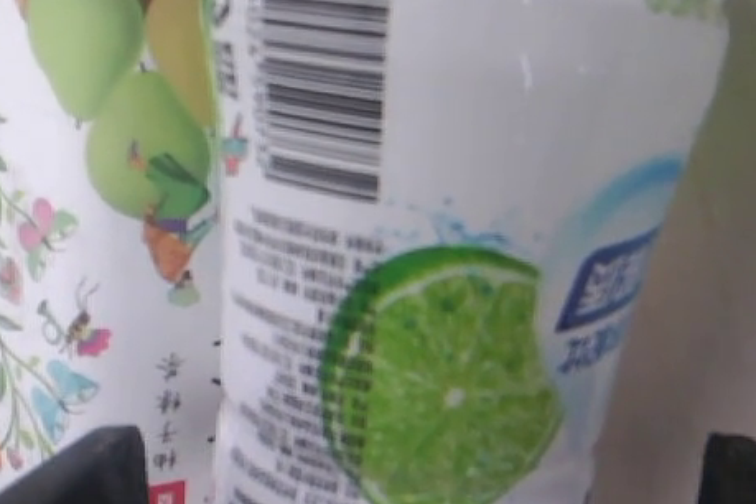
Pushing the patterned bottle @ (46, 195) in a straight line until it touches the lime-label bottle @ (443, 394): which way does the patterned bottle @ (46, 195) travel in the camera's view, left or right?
right
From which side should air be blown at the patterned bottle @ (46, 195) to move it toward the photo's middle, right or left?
left
